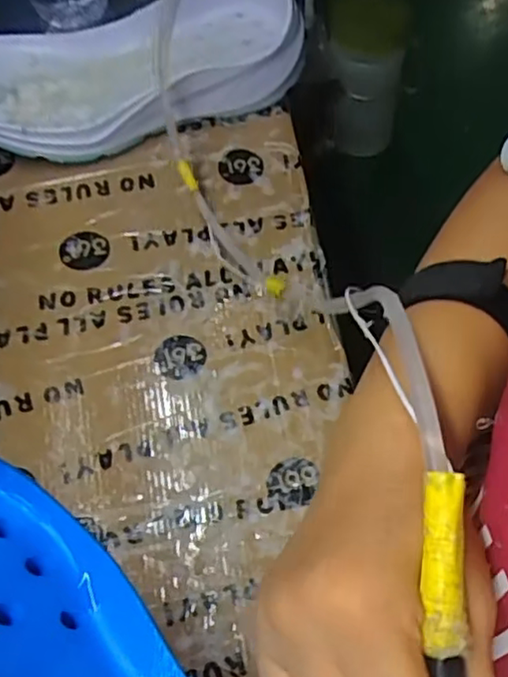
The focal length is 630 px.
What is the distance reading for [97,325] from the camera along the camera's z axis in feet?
1.53

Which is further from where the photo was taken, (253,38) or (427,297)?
(253,38)

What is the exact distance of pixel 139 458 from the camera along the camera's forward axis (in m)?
0.41

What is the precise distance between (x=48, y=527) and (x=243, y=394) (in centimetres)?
19.9

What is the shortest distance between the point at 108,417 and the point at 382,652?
30.7cm

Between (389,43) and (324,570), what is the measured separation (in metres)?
0.66

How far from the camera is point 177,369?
0.44 metres

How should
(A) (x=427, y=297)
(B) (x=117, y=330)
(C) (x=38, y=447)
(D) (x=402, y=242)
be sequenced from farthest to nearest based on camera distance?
(D) (x=402, y=242) > (B) (x=117, y=330) > (C) (x=38, y=447) > (A) (x=427, y=297)

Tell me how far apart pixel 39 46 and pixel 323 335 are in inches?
12.34

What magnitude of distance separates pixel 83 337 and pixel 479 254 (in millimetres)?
276

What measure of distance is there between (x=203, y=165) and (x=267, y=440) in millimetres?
232

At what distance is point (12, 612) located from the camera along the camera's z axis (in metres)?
0.22

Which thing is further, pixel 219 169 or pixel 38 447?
pixel 219 169

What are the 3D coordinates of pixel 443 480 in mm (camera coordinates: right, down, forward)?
(50, 38, 160)

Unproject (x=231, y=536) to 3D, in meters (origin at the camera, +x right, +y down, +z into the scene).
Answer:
(-0.014, 0.122, 0.377)

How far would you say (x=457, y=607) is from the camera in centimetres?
15.2

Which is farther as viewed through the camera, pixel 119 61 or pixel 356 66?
pixel 356 66

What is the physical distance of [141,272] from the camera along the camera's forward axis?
0.48 meters

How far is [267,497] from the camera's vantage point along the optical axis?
1.274ft

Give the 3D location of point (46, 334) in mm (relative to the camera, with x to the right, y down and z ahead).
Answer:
(-137, 4, 464)

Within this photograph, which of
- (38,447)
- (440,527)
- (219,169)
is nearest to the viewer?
(440,527)

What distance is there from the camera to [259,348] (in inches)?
17.58

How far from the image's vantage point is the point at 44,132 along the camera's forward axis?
518 mm
